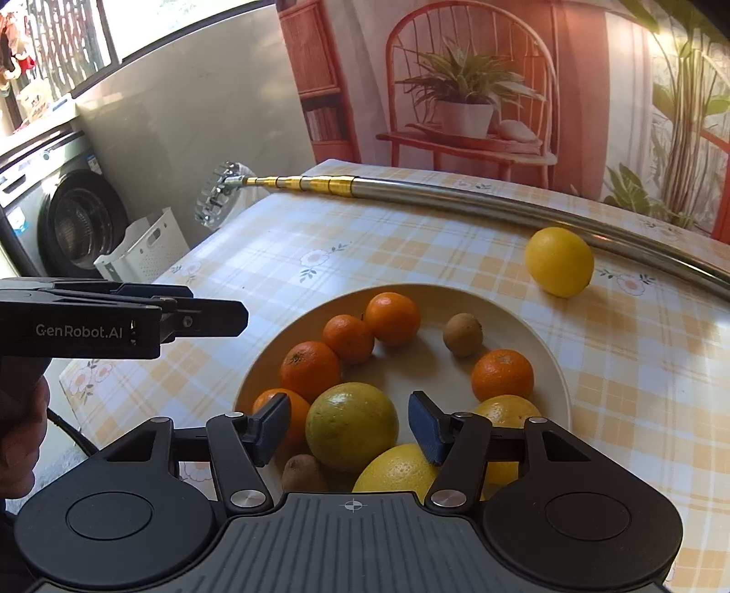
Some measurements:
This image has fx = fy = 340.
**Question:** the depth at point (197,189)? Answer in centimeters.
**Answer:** 123.2 centimeters.

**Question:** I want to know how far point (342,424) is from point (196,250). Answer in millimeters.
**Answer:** 391 millimeters.

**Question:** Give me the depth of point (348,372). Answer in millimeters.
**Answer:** 230 millimeters.

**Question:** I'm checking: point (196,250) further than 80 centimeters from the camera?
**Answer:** No.

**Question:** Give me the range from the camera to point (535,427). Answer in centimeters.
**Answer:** 8.2 centimeters.

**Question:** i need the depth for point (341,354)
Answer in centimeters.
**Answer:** 21.8 centimeters.

